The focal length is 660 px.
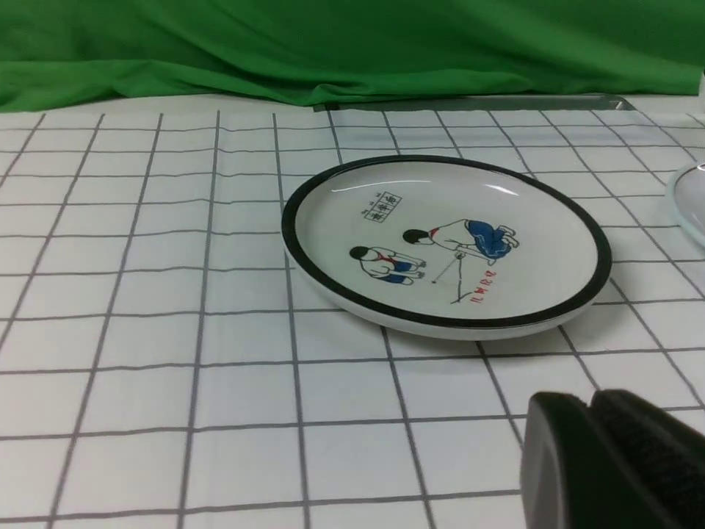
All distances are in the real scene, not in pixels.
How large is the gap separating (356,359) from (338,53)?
36.3 centimetres

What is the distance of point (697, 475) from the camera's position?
0.091 meters

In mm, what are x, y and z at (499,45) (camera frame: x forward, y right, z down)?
(607, 131, -197)

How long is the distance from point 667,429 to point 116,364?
0.266 meters

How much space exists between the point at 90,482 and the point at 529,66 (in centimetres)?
52.9

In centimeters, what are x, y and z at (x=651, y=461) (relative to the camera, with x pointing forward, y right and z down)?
(9.5, 4.2, 2.8)

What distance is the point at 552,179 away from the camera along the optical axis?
507mm

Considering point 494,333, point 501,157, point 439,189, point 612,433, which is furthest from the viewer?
point 501,157

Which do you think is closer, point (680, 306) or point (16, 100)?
point (680, 306)

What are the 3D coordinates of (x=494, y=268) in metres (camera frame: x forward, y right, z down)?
(0.393, 0.083, 0.002)

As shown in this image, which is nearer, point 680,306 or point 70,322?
point 70,322

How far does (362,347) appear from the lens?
33.6 cm

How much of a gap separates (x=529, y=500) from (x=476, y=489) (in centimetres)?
16.5

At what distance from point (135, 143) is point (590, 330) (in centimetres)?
35.8

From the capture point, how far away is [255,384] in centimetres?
30.9

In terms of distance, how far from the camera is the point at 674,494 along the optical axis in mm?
89

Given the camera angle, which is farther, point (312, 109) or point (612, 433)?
point (312, 109)

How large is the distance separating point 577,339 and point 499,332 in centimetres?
5.9

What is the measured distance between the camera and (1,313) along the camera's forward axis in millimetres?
338

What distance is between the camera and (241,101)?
1.960ft

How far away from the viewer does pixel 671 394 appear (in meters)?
0.326

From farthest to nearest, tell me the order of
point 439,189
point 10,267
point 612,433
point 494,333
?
point 439,189, point 10,267, point 494,333, point 612,433

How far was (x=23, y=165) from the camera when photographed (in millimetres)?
474
